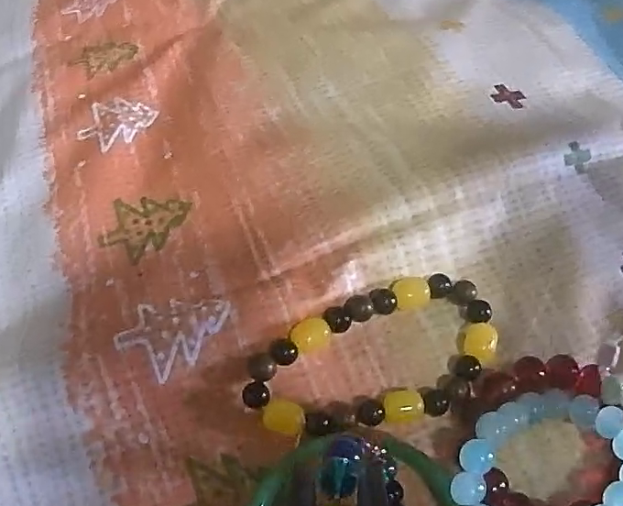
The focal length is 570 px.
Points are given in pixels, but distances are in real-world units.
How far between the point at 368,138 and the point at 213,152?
0.234ft

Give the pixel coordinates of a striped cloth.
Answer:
(140,114)

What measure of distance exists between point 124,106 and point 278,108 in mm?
82

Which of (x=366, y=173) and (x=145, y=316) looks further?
(x=366, y=173)

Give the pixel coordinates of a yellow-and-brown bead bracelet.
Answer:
[378, 352]

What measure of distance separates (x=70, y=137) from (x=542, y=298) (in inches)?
9.33

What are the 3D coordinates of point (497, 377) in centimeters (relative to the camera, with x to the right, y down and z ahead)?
(6.7, 4.3, 19.1)

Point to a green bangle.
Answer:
(265, 496)

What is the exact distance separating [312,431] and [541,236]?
0.410ft

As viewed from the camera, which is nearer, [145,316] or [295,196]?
[145,316]

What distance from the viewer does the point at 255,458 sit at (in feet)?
0.589

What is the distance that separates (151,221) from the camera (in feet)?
0.785

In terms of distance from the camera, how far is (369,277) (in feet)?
0.696

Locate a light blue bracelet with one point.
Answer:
(544, 471)

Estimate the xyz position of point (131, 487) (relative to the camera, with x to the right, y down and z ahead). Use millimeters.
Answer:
(-62, 77, 171)

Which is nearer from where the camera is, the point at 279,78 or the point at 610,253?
the point at 610,253

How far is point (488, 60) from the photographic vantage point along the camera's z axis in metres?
0.289

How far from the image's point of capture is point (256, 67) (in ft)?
0.958

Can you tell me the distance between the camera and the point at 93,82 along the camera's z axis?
293mm

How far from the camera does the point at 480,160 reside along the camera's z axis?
24.0 centimetres

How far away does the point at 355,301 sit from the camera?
0.679 feet
